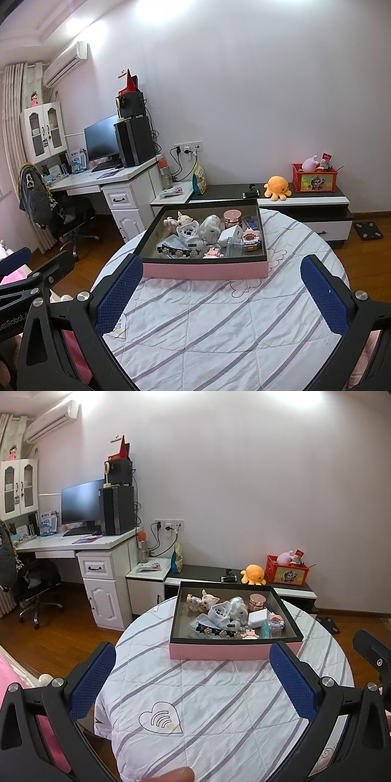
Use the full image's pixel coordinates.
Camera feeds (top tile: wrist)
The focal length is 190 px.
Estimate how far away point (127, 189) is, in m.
1.197
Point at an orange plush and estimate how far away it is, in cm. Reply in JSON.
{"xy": [276, 184], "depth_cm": 125.3}
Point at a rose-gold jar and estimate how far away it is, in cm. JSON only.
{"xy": [233, 217], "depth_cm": 45.7}
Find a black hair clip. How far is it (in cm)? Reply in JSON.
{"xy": [178, 252], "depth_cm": 37.7}
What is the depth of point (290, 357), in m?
0.188
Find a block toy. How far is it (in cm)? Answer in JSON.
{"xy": [250, 238], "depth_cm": 43.3}
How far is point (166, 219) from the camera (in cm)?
56.3
